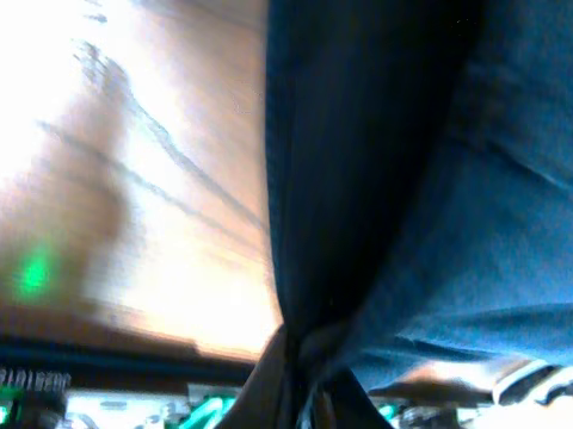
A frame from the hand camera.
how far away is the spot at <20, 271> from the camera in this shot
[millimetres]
Approx. 170 mm.

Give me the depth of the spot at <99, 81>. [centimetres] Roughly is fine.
Approx. 12 cm.

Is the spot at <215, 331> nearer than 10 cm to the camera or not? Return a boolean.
False

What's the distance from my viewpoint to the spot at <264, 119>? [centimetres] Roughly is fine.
Approx. 14 cm.

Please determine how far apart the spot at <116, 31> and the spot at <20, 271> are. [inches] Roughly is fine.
Approx. 5 in.

